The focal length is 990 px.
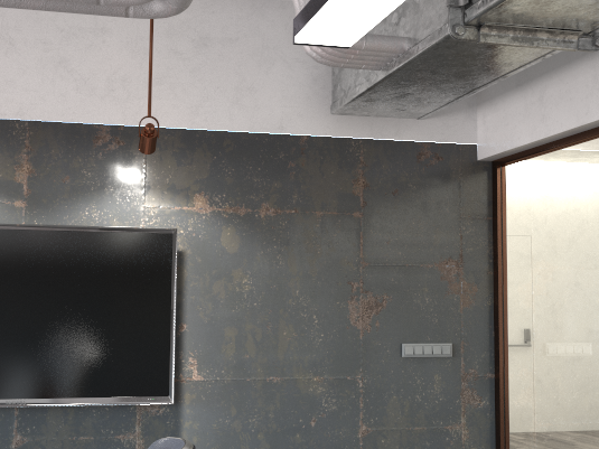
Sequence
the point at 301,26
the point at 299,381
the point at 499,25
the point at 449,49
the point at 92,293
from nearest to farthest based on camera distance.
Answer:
the point at 301,26, the point at 499,25, the point at 449,49, the point at 92,293, the point at 299,381

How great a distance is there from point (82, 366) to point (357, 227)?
5.80 feet

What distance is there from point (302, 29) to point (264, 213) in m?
2.50

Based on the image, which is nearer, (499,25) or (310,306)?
(499,25)

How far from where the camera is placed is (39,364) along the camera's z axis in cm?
529

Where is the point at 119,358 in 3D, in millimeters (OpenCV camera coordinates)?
(-968, 721, 5394)

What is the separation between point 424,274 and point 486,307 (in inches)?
17.5

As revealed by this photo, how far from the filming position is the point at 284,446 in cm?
571

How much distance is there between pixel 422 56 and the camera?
4525mm

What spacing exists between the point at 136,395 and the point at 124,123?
4.96ft

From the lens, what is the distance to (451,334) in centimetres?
601

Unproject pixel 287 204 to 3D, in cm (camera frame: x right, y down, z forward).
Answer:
(-7, -12, 582)

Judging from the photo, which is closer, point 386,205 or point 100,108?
point 100,108

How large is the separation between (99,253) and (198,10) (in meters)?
1.53

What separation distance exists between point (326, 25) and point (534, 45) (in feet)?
4.00

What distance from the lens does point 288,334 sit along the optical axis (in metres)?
5.76

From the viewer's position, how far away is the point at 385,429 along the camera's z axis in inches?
231

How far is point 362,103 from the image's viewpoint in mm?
5599

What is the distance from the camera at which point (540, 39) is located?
409 centimetres

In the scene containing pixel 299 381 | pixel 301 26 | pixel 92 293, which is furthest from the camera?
pixel 299 381

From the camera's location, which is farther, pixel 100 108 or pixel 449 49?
pixel 100 108

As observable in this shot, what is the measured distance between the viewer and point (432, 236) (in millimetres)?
6027

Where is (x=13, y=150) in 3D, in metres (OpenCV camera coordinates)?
(-1.56, -0.41, 5.47)
